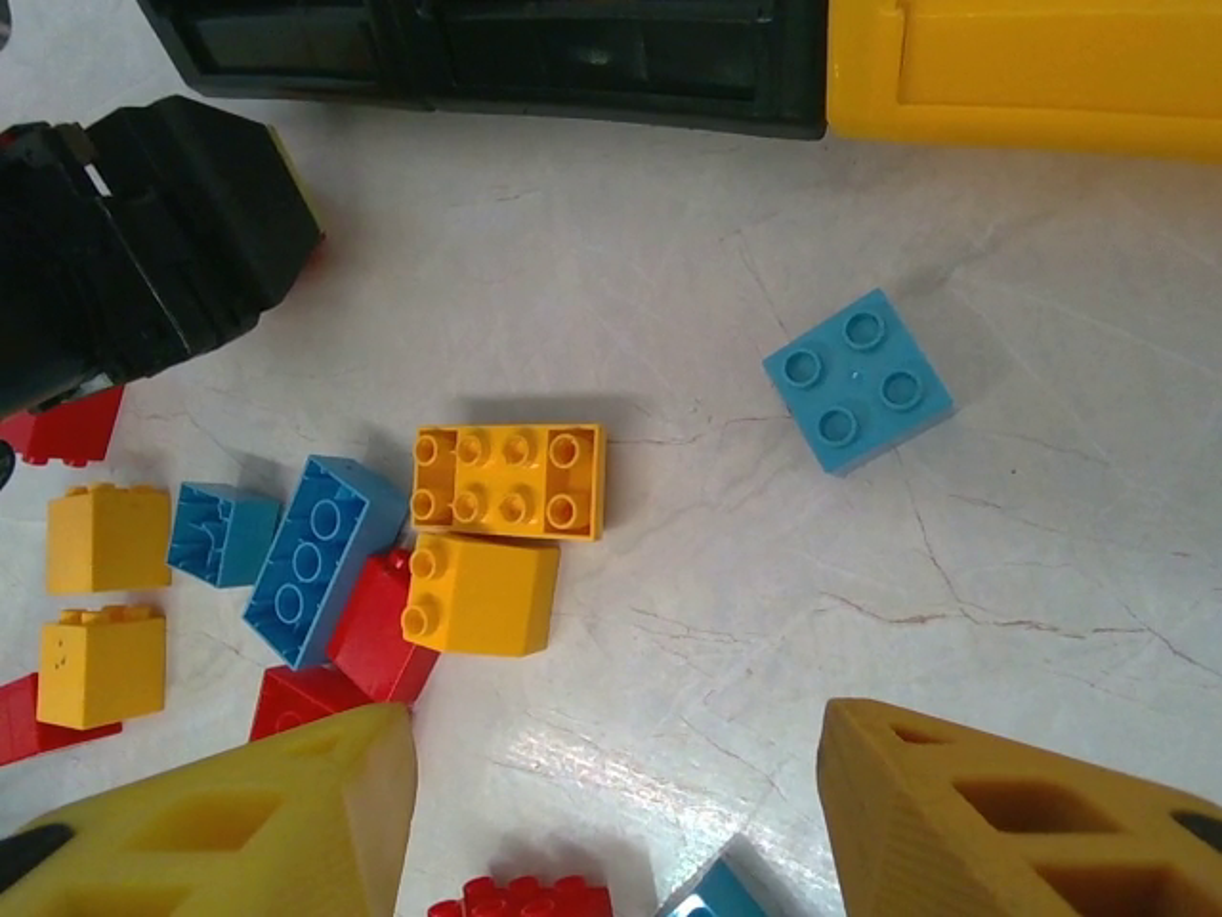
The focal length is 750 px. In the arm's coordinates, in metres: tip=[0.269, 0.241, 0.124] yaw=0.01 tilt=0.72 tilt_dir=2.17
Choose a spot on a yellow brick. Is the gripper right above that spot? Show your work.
Yellow brick: pixel (482, 593)
Going straight down, the gripper lands at: (804, 646)
Error right in the picture ≈ -0.084 m
Error up in the picture ≈ 0.013 m
Picture right, in the arm's axes = (cos(yaw), sin(yaw)) = (cos(0.01), sin(0.01)) = (1.000, 0.010)
Picture up, in the arm's axes = (-sin(yaw), cos(yaw)) = (-0.010, 1.000)
Move = error right × picture right + error up × picture up = -0.084 × (1.000, 0.010) + 0.013 × (-0.010, 1.000) = (-0.084, 0.012) m
New position = tip + move = (0.269, 0.241) + (-0.084, 0.012) = (0.185, 0.253) m
Length of the move = √((-0.084)² + 0.012²) = 0.085 m
Lined up (within 0.02 m)? 0.085 ≥ 0.02, so no
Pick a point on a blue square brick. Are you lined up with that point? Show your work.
Blue square brick: pixel (222, 530)
Going straight down, the gripper lands at: (804, 646)
Error right in the picture ≈ -0.213 m
Error up in the picture ≈ 0.034 m
Picture right, in the arm's axes = (cos(yaw), sin(yaw)) = (cos(0.01), sin(0.01)) = (1.000, 0.010)
Picture up, in the arm's axes = (-sin(yaw), cos(yaw)) = (-0.010, 1.000)
Move = error right × picture right + error up × picture up = -0.213 × (1.000, 0.010) + 0.034 × (-0.010, 1.000) = (-0.213, 0.032) m
New position = tip + move = (0.269, 0.241) + (-0.213, 0.032) = (0.056, 0.273) m
Length of the move = √((-0.213)² + 0.032²) = 0.215 m
Lined up (within 0.02 m)? 0.215 ≥ 0.02, so no
